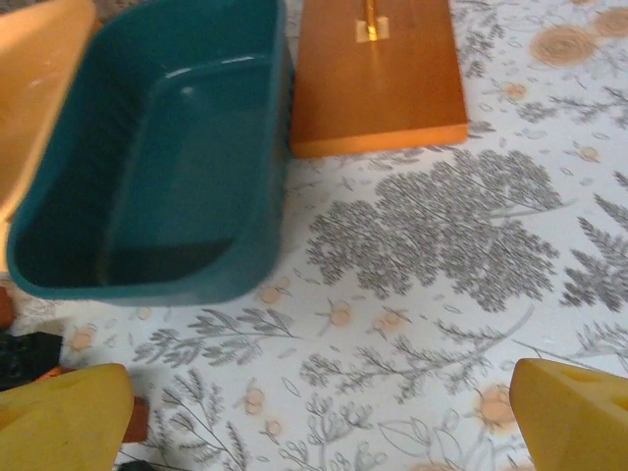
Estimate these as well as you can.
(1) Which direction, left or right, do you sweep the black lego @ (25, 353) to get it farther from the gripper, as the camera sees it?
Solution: left
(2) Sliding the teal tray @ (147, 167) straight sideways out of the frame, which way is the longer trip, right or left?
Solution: right
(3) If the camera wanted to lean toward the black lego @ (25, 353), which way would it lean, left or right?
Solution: left
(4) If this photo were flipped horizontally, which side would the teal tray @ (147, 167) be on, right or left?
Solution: right
